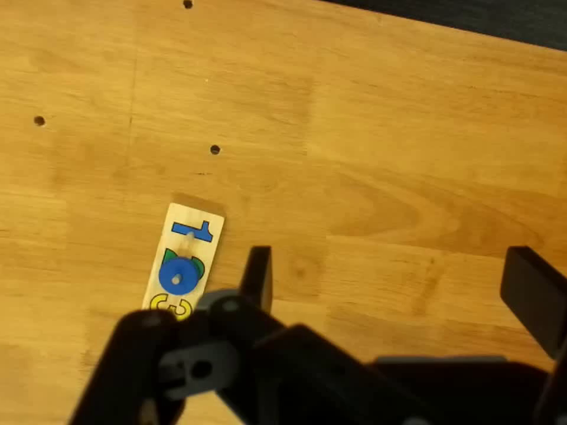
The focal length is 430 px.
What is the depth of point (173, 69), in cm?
40.1
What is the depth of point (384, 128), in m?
0.425
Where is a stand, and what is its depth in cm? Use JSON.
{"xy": [205, 251], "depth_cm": 42.6}
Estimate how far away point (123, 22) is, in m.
0.390
